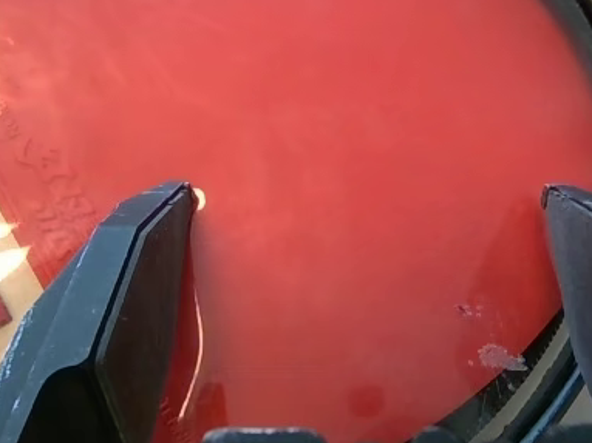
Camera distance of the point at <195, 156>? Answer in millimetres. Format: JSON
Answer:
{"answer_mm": 127}
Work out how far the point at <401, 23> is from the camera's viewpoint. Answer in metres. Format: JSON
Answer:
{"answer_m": 0.138}
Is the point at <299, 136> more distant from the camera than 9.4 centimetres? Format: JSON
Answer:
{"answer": true}
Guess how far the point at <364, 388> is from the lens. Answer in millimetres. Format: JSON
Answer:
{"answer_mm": 120}
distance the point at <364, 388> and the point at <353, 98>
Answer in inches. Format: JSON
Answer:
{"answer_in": 2.4}
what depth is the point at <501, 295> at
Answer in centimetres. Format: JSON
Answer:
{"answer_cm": 12.7}
